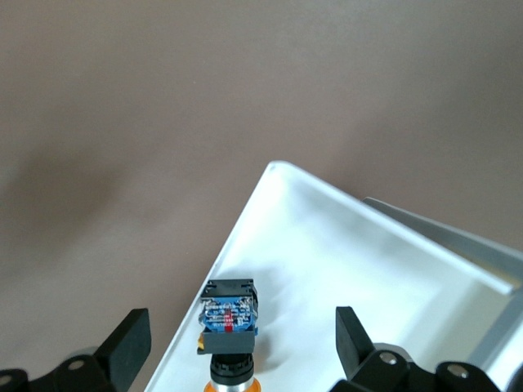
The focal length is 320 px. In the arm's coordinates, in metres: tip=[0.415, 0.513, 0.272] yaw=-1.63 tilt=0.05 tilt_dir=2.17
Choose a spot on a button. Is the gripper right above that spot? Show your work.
Button: pixel (230, 324)
Where the gripper would land: (252, 260)
Offset right in the picture: about -0.015 m
Offset up in the picture: about -0.037 m
Picture right, in the arm's axes = (cos(yaw), sin(yaw)) = (cos(-1.63), sin(-1.63)) = (-0.059, -0.998)
Picture up, in the arm's axes = (-sin(yaw), cos(yaw)) = (0.998, -0.059)
Move = offset right * picture right + offset up * picture up = -0.015 * (-0.059, -0.998) + (-0.037) * (0.998, -0.059) = (-0.036, 0.017) m
New position = tip + move = (0.415, 0.513) + (-0.036, 0.017) = (0.379, 0.530) m
Length of the move = sqrt((-0.036)^2 + 0.017^2) = 0.040 m
Lined up (within 0.02 m)? 0.040 >= 0.02, so no
